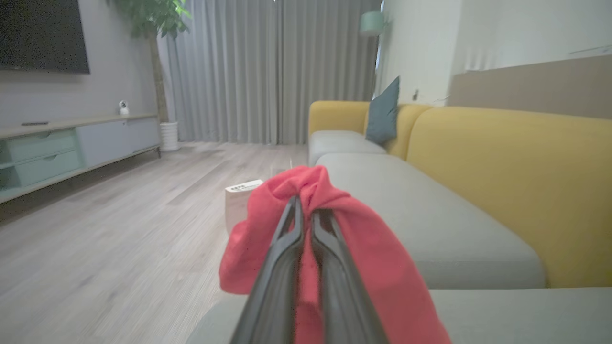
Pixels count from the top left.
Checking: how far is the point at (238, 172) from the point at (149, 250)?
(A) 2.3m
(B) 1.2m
B
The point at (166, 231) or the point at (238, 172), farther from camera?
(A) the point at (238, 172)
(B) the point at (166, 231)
A
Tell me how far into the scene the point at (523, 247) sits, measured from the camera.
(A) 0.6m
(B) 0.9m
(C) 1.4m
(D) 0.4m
A
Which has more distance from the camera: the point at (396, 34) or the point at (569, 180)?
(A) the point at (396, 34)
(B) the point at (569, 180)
A
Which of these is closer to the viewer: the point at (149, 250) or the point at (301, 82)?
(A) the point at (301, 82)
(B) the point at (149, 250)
B
